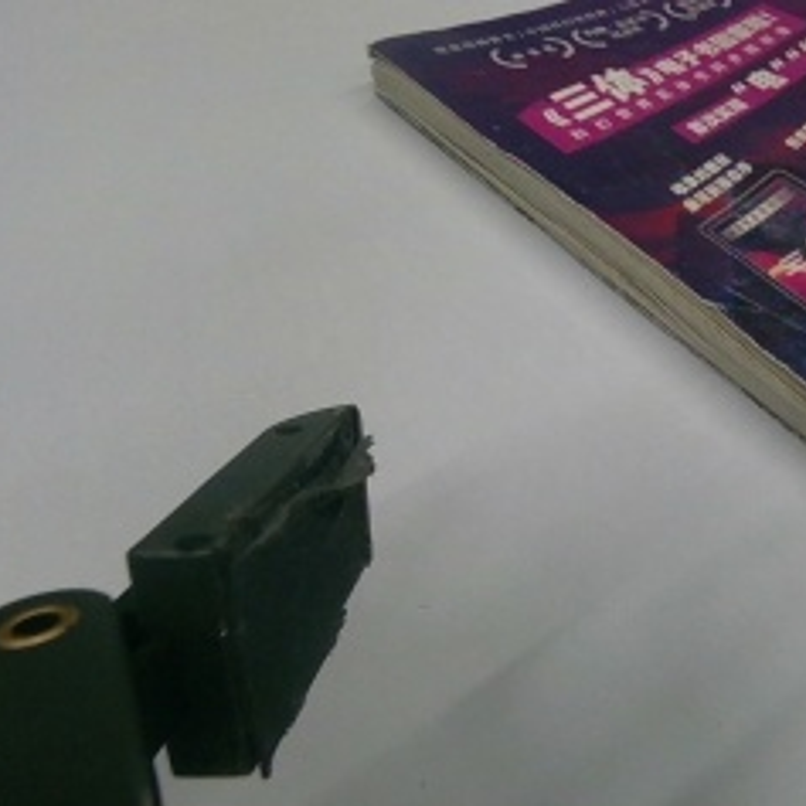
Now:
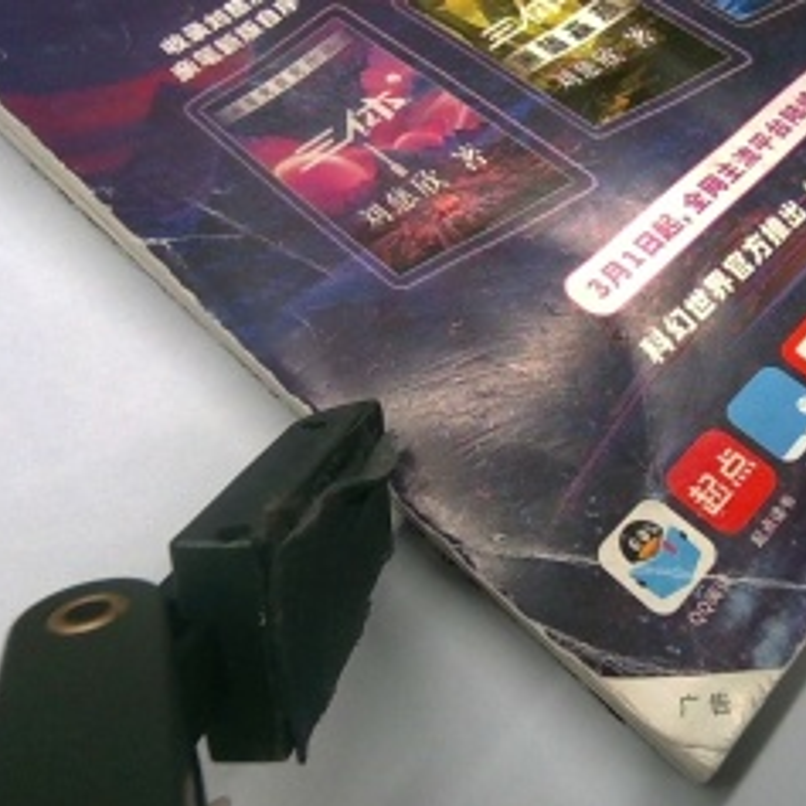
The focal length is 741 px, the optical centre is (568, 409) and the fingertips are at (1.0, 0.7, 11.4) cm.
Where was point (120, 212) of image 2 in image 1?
[691, 286]
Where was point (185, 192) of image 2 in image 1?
[717, 279]
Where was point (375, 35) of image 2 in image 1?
out of view
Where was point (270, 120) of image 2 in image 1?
[756, 241]
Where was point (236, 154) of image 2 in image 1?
[741, 260]
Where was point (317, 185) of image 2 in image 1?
[801, 285]
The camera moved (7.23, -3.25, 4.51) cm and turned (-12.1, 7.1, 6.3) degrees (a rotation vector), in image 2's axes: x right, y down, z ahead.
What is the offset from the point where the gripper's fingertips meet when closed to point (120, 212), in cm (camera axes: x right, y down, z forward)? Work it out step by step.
In image 1: (691, 286)
Lens distortion: small
Corrected for the turn = (691, 286) rotated by (12.1, -7.1, -6.3) degrees = (579, 111)
Shift in x = 579 - 120 = 459 px
Pixels from centre = 579 - 568 = 11 px
Depth = (focal length * move right - pixels from centre * move ahead) / shift = (741 * 7.23 - 11 * 4.51) / 459 = (5357.43 - 49.61) / 459 = 5307.82 / 459 = 11.6 cm
Right of the camera = (x - centre x) * depth / focal length = (120 - 568) * 11.6 / 741 = -7.0 cm
Down from the camera = (y - centre y) * depth / focal length = (212 - 409) * 11.6 / 741 = -3.1 cm
From the fingertips = (right, down, depth) - fingertips = (-7.0, -3.1, 11.6) - (1.0, 0.7, 11.4) = (-8.0, -3.8, 0.2) cm
Would closing now pinch that exact spot? no
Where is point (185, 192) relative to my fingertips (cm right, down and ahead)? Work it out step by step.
In image 1: (717, 279)
Lens distortion: small
Corrected for the turn = (717, 279) rotated by (12.1, -7.1, -6.3) degrees = (605, 101)
Shift in x = 605 - 185 = 420 px
Pixels from centre = 605 - 568 = 37 px
Depth = (focal length * move right - pixels from centre * move ahead) / shift = (741 * 7.23 - 37 * 4.51) / 420 = (5357.43 - 166.87) / 420 = 5190.56 / 420 = 12.4 cm
Right of the camera = (x - centre x) * depth / focal length = (185 - 568) * 12.4 / 741 = -6.4 cm
Down from the camera = (y - centre y) * depth / focal length = (192 - 409) * 12.4 / 741 = -3.6 cm
From the fingertips = (right, down, depth) - fingertips = (-6.4, -3.6, 12.4) - (1.0, 0.7, 11.4) = (-7.4, -4.3, 1.0) cm
Would closing now pinch that exact spot? no
